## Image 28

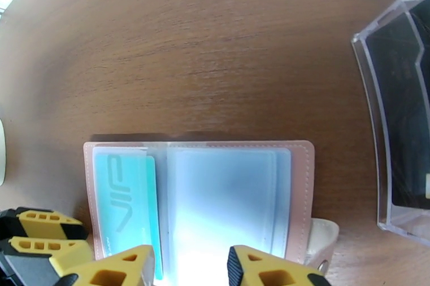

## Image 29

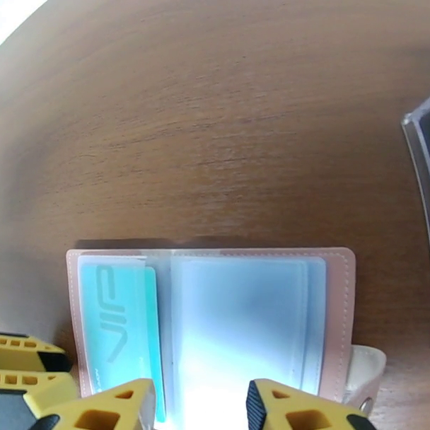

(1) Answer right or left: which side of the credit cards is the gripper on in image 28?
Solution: right
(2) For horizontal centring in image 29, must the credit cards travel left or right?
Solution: right
